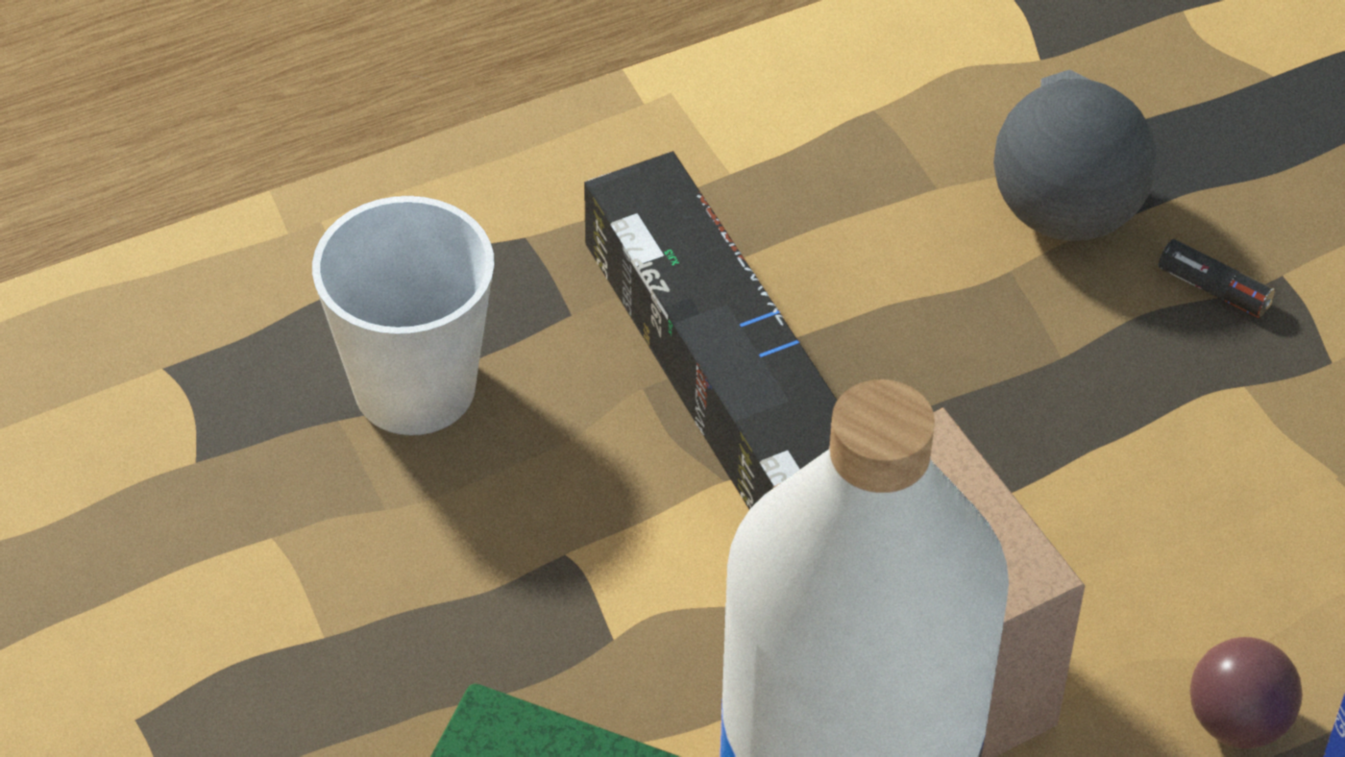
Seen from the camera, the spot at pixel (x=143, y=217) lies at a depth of 7.4 feet.
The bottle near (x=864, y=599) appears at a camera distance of 3.0 feet.
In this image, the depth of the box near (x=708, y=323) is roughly 4.1 feet.
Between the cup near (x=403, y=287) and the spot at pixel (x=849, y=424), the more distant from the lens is the cup near (x=403, y=287).
